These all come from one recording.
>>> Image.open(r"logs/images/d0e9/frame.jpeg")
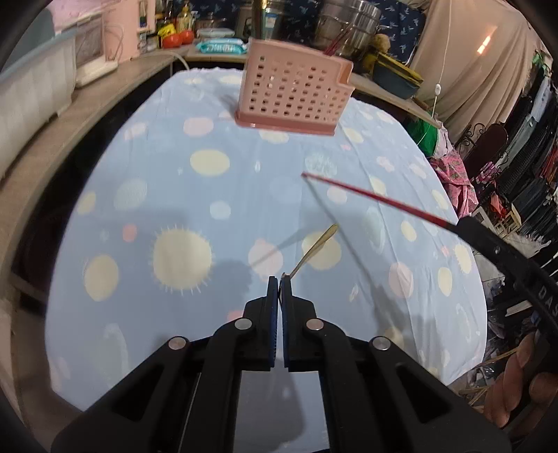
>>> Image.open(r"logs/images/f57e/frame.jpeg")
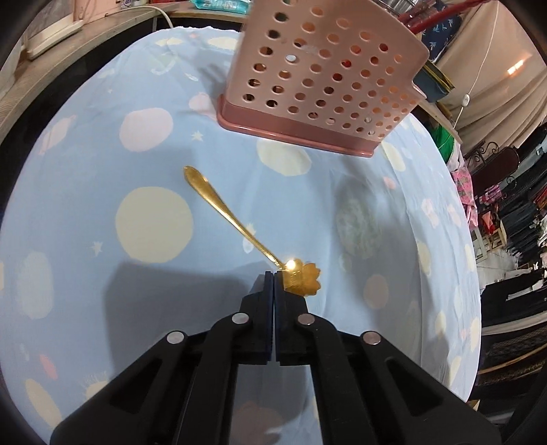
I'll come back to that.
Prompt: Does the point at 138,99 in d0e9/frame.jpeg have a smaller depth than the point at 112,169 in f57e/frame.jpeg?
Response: No.

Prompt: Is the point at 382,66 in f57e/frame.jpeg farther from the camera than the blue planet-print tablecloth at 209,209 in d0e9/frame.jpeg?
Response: No.

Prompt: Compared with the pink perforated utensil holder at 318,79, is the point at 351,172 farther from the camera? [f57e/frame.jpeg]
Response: Yes.

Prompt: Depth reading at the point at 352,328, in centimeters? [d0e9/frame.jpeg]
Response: 19.1 cm.

